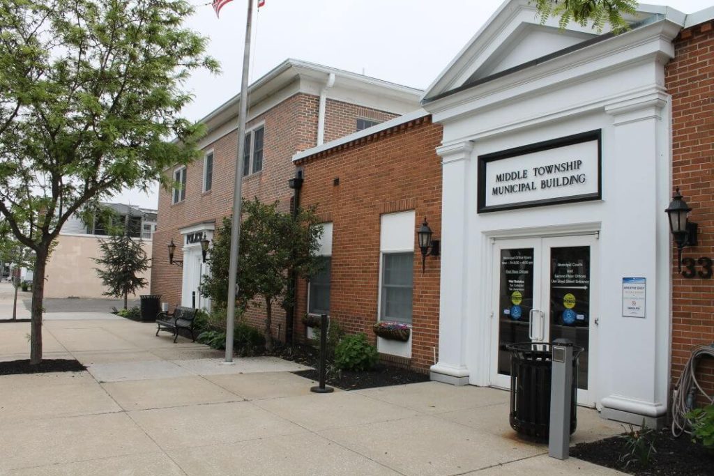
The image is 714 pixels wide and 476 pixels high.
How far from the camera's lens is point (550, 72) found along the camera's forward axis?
760 centimetres

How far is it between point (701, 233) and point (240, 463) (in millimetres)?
5066

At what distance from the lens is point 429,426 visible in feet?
20.6

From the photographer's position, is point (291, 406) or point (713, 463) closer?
point (713, 463)

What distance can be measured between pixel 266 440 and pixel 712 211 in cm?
507

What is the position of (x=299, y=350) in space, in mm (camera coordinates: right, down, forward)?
(-1178, 2314, 12070)

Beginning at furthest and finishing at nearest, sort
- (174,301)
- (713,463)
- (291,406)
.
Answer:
(174,301)
(291,406)
(713,463)

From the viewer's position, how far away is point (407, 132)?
1020 cm

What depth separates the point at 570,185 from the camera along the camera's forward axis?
7.49 meters

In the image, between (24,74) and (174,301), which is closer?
(24,74)

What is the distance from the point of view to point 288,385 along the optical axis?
8.57 metres

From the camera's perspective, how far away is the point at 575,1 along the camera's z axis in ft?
14.0

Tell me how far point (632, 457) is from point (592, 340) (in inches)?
83.6

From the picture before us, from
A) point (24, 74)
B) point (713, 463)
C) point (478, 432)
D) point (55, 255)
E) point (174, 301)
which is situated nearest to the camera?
point (713, 463)

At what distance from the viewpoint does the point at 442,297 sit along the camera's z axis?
9.01 m

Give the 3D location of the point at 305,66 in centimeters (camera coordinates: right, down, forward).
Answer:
(-118, -388, 1334)

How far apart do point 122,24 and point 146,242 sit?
1332 inches

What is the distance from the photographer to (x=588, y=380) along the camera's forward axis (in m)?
7.17

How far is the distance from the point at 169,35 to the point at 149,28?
1.08 feet

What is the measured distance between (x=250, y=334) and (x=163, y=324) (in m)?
3.63

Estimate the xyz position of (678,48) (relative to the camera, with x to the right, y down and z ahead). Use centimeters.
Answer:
(359, -212, 657)

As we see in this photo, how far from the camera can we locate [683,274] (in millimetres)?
6191

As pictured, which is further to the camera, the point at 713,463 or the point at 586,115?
the point at 586,115
